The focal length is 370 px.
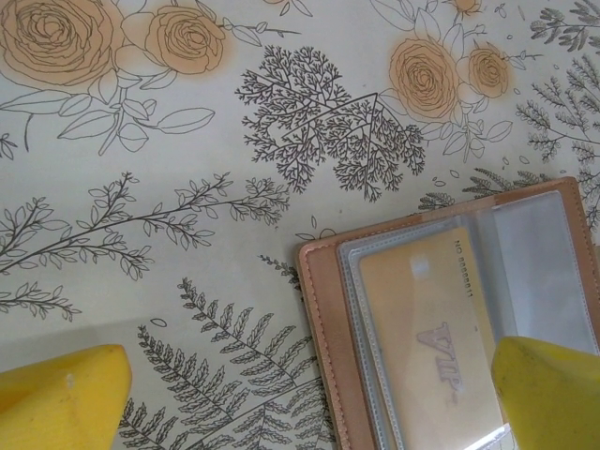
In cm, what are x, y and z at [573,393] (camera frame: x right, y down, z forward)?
(4.9, 3.1, 6.6)

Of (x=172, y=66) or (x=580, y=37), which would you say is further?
(x=580, y=37)

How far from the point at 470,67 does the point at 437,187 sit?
0.07 meters

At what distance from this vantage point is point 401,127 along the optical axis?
0.16 meters

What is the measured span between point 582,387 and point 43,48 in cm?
16.7

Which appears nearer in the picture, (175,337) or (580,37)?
(175,337)

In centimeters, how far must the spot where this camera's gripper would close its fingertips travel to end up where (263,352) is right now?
4.2

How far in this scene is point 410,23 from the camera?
6.69 inches

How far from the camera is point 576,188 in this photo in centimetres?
19.0

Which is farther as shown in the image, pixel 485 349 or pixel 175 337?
pixel 485 349

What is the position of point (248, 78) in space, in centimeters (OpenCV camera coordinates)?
(-2.1, -5.6, 14.0)

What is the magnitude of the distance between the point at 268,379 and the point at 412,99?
0.13 m

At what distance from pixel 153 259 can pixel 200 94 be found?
6.1 cm

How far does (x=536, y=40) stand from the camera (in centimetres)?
20.0

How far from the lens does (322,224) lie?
144 millimetres

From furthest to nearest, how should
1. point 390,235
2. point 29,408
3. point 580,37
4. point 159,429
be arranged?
point 580,37, point 390,235, point 159,429, point 29,408

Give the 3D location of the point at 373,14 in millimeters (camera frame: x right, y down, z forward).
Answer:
(32, -95, 163)

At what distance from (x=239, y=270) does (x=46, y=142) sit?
74 mm

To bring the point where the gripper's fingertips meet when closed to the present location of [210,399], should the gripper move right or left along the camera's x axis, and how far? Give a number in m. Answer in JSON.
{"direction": "left", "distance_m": 0.033}

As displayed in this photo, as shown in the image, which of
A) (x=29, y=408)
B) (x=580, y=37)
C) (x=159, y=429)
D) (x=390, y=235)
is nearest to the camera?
(x=29, y=408)

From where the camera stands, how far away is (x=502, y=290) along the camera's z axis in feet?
0.54

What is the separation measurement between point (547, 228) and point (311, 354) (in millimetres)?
132

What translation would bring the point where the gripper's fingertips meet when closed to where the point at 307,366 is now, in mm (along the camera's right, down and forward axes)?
(0, 18, 43)

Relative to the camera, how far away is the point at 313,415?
0.445ft

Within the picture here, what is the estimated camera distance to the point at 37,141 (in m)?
0.11

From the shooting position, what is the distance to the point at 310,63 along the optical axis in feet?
0.49

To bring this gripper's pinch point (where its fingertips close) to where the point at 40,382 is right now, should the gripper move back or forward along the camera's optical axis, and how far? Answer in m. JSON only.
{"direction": "back", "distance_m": 0.022}
